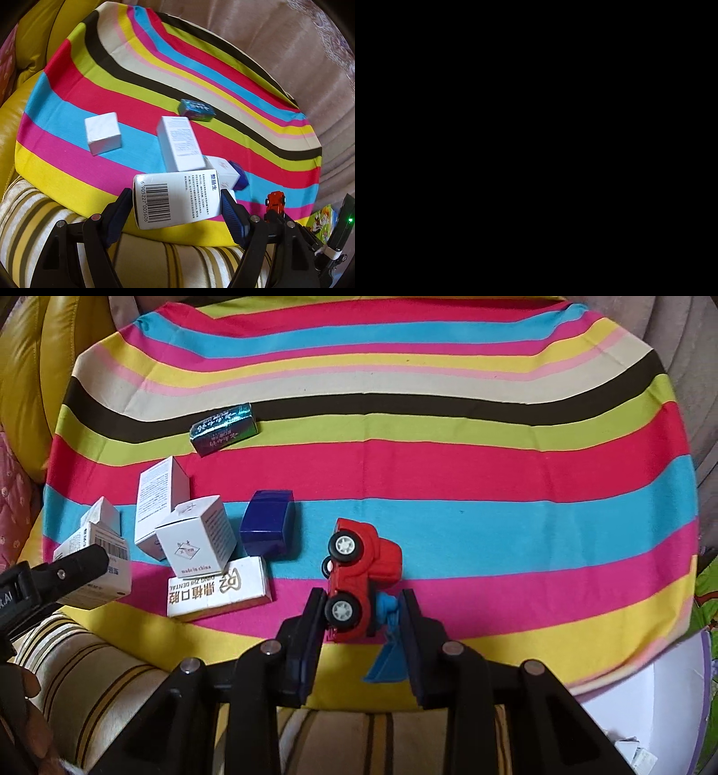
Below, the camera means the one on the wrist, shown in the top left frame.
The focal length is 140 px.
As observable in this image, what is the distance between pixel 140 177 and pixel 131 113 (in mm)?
161

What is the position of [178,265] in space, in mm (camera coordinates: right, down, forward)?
(4, 118, 109)

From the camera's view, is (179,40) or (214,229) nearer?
(214,229)

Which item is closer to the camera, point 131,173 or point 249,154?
point 131,173

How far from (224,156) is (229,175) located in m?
0.096

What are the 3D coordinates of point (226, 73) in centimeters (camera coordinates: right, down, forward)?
(20.4, -31.8, 44.7)

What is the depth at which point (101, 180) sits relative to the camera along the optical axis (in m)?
0.153

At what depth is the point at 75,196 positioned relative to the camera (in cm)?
13.0

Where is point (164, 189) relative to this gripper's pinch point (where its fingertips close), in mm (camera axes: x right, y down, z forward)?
(-7, -10, -37)

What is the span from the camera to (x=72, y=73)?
170mm

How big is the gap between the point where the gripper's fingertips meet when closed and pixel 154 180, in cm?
4.3

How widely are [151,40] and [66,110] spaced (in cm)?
34.1

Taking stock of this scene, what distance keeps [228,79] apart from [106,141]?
0.507m

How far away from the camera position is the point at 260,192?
252 millimetres

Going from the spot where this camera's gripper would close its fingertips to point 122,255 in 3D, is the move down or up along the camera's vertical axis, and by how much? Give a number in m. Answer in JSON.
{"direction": "down", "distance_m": 0.063}

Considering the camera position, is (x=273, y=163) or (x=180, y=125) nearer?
(x=180, y=125)

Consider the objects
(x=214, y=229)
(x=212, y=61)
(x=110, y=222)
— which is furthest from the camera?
(x=212, y=61)

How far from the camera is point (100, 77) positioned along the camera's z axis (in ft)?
0.715

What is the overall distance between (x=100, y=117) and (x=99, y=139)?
3.4 centimetres

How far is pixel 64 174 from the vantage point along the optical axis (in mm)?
135

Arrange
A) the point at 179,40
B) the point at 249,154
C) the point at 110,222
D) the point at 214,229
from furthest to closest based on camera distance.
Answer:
the point at 179,40, the point at 249,154, the point at 214,229, the point at 110,222

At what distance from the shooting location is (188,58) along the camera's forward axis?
0.411 m

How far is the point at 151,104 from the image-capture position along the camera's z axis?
0.803 ft

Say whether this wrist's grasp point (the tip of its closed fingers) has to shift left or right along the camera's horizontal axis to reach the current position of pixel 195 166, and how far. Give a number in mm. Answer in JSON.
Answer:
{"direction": "right", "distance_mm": 27}

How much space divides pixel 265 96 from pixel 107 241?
68.4 cm

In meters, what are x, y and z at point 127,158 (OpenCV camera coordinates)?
(-0.064, 0.007, 0.181)

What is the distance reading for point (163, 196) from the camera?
0.092 m
